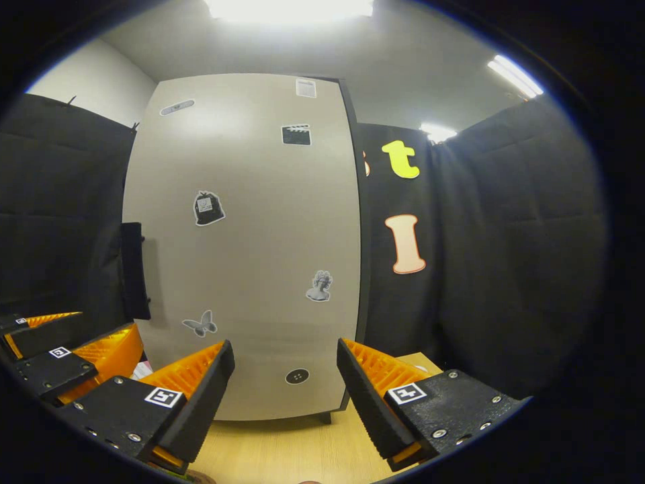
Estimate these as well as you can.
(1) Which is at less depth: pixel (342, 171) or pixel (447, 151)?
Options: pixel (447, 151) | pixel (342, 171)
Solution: pixel (342, 171)
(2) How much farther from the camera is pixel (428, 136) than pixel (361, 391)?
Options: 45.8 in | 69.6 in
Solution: 45.8 in
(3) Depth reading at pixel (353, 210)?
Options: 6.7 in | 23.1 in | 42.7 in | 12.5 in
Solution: 12.5 in
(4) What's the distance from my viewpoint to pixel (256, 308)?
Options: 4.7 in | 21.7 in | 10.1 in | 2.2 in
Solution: 10.1 in
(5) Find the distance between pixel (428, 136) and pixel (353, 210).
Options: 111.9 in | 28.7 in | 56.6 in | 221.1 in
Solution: 56.6 in
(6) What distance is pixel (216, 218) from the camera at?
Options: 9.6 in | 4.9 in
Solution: 9.6 in
